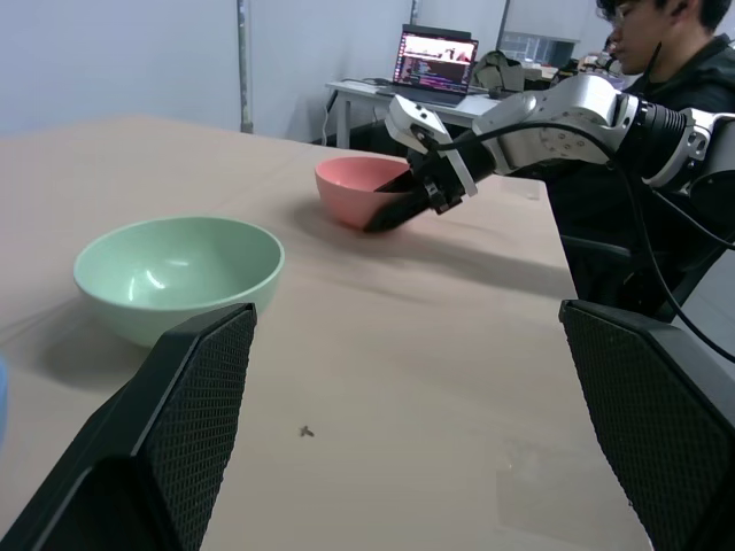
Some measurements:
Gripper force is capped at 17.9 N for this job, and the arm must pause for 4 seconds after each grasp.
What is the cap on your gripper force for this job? My gripper force is capped at 17.9 N.
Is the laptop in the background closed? No, it's open.
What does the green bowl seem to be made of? Smooth, glossy plastic or ceramic
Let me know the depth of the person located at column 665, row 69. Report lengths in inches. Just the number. 35.2
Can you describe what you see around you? I'm looking across a pale tabletop with two bowls on it, one light green and one pink. A white and black robot arm is reaching in from the right with its gripper at the pink bowl. Behind it, a person in dark clothing sits at the right, and an open laptop is on a white desk in the background.
